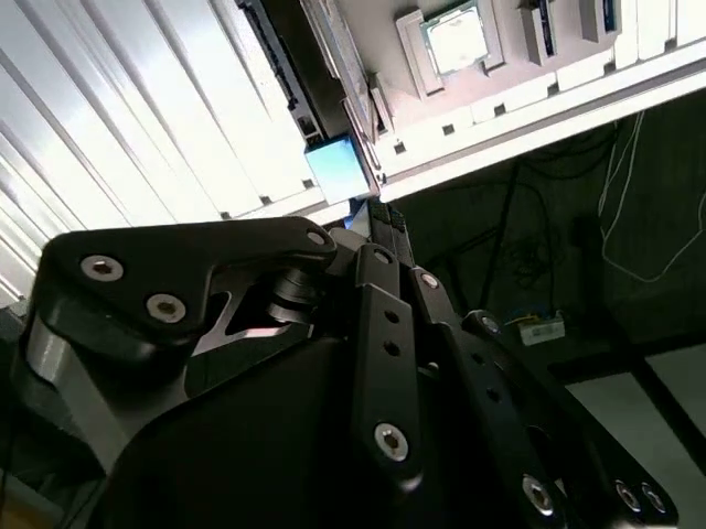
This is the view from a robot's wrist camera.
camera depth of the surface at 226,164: 13.9 in.
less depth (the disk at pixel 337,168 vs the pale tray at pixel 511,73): The disk.
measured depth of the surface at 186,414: 2.5 in.
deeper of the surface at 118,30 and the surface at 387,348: The surface at 118,30.
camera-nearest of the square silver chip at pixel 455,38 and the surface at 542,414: The surface at 542,414.
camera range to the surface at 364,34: 11.5 in.
